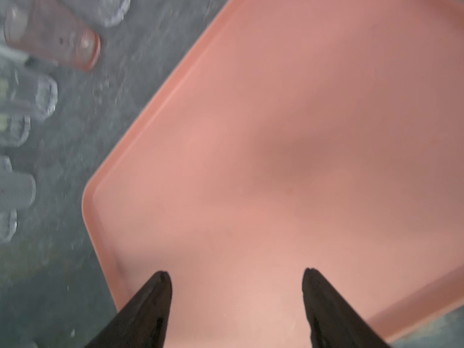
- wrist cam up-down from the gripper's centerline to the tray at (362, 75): up by 7.2 cm
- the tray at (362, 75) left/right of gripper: right
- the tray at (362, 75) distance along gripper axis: 10.6 cm
